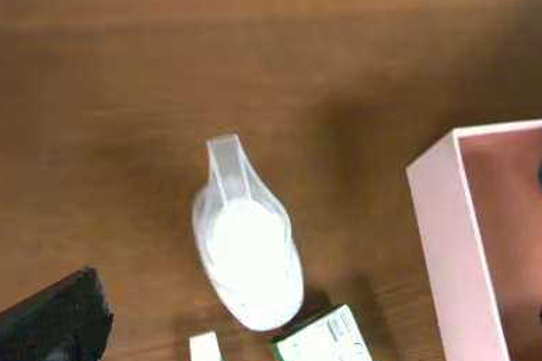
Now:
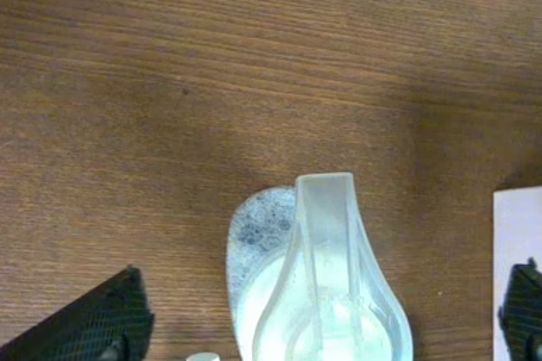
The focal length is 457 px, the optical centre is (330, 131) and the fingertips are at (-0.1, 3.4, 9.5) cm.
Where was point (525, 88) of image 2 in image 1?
[414, 87]
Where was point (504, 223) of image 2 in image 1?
[416, 188]
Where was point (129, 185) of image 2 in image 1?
[124, 220]
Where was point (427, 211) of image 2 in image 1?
[358, 195]
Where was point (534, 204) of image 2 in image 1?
[427, 166]
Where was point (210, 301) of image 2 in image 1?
[200, 294]
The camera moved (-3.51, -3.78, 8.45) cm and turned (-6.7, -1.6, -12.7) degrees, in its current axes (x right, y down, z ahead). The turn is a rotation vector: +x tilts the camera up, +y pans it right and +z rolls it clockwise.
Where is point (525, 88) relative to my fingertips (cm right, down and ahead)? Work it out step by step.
In image 1: (414, 87)
Lens distortion: small
Without the rotation = (414, 87) rotated by (6.7, 1.6, 12.7) degrees = (442, 54)
Parallax in x = 442 − 525 = -83 px
Pixels from centre = 442 − 330 = 112 px
Depth = (focal length × move right − pixels from centre × move ahead) / parallax = (457 × (-3.51) − 112 × 8.45) / (-83) = (-1604.07 − 946.4) / (-83) = -2550.47 / (-83) = 30.7 cm
Right of the camera = (x − centre x) × depth / focal length = (525 − 330) × 30.7 / 457 = 13.1 cm
Down from the camera = (y − centre y) × depth / focal length = (88 − 131) × 30.7 / 457 = -2.9 cm
Offset = (right, down, depth) − fingertips = (13.1, -2.9, 30.7) − (-0.1, 3.4, 9.5) = (13.2, -6.3, 21.2) cm
Between the fingers? no
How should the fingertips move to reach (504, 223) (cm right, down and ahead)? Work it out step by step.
In image 1: (416, 188)
Lens distortion: small
Without the rotation = (416, 188) rotated by (6.7, 1.6, 12.7) degrees = (420, 154)
Parallax in x = 420 − 504 = -84 px
Pixels from centre = 420 − 330 = 90 px
Depth = (focal length × move right − pixels from centre × move ahead) / parallax = (457 × (-3.51) − 90 × 8.45) / (-84) = (-1604.07 − 760.5) / (-84) = -2364.57 / (-84) = 28.1 cm
Right of the camera = (x − centre x) × depth / focal length = (504 − 330) × 28.1 / 457 = 10.7 cm
Down from the camera = (y − centre y) × depth / focal length = (223 − 131) × 28.1 / 457 = 5.7 cm
Offset = (right, down, depth) − fingertips = (10.7, 5.7, 28.1) − (-0.1, 3.4, 9.5) = (10.8, 2.3, 18.6) cm
Between the fingers? no
